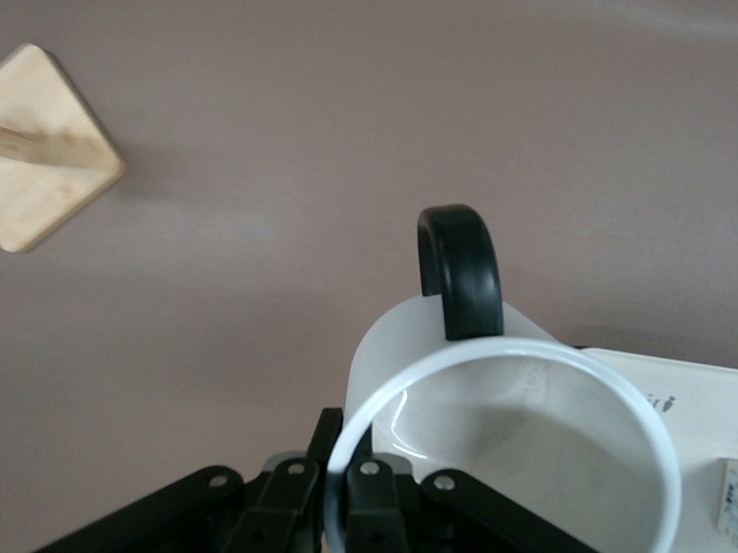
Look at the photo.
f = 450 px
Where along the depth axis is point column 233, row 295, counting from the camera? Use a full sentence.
From the look of it, point column 233, row 295 is 0.460 m from the camera.
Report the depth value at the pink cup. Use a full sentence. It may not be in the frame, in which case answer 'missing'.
missing
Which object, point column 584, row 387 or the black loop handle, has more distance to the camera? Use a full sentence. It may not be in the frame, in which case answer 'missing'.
Comparing how far point column 584, row 387 and the black loop handle are from the camera, the farther is point column 584, row 387.
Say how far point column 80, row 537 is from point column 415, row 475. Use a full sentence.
The straight-line distance between point column 80, row 537 and point column 415, row 475 is 0.138 m.
